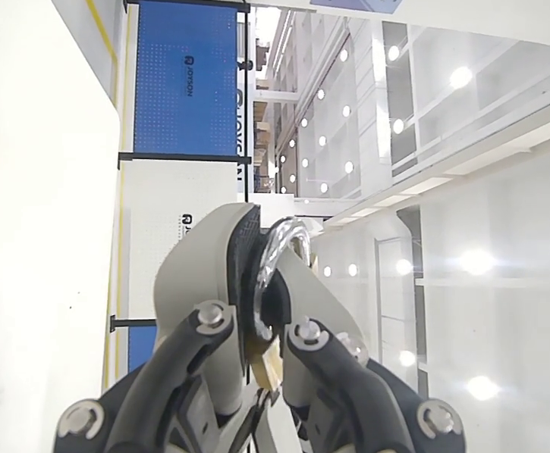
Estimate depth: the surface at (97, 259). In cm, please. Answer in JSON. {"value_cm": 57.1}
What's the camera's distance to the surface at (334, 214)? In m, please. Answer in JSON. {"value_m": 10.251}
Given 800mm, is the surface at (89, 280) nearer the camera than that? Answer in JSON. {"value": true}
